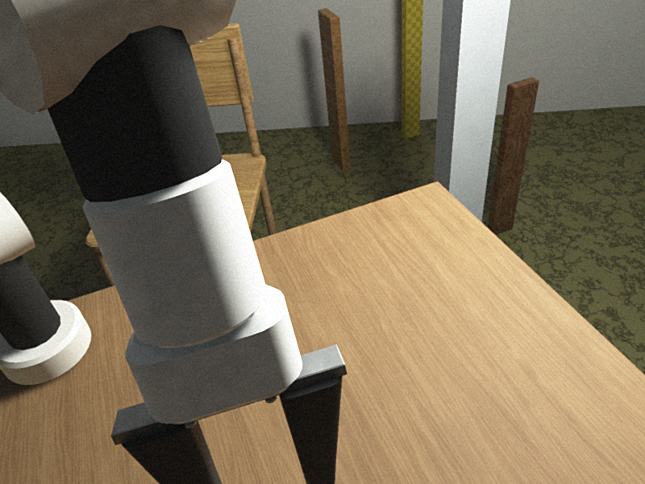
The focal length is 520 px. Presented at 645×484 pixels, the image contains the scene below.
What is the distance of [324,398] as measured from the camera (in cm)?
22.8

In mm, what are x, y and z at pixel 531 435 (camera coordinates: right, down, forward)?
(173, 159, 431)

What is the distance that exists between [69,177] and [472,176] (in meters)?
1.971

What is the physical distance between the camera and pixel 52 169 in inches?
102.35

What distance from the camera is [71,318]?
21.07 inches

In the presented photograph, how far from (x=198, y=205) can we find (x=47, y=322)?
0.411 m

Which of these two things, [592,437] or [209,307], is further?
[592,437]

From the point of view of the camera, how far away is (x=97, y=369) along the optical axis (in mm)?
527

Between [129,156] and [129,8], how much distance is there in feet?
0.141

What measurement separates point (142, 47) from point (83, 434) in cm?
42.2

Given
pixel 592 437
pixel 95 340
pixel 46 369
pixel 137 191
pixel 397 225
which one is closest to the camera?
pixel 137 191

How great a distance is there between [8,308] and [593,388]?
527mm

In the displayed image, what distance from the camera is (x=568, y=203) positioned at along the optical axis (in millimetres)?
2016

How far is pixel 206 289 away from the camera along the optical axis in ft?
0.607

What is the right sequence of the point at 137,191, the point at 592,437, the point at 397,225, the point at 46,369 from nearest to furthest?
the point at 137,191, the point at 592,437, the point at 46,369, the point at 397,225

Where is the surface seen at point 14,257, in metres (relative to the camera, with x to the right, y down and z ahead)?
(-0.272, 0.014, 0.461)

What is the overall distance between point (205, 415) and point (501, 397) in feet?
1.076

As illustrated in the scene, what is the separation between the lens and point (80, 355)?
53.2 centimetres

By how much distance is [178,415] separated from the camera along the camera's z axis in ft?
0.680

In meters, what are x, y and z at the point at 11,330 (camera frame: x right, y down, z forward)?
(-0.291, 0.083, 0.490)

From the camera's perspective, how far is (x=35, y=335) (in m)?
0.503

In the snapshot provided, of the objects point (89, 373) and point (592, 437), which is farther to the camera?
point (89, 373)

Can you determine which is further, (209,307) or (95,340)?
(95,340)
